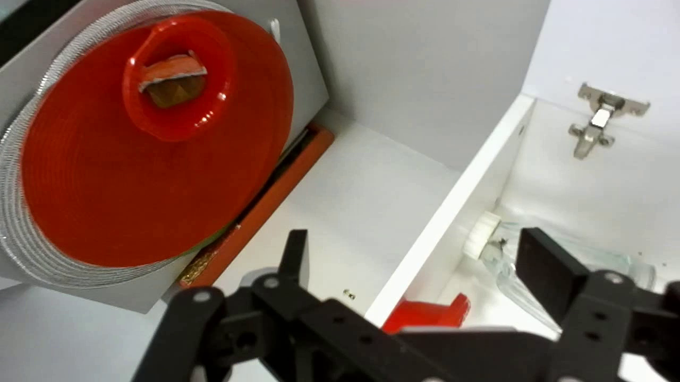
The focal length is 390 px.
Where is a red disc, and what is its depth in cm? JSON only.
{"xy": [133, 194], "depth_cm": 53.4}
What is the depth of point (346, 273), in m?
0.729
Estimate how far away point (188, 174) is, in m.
0.594
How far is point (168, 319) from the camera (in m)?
0.099
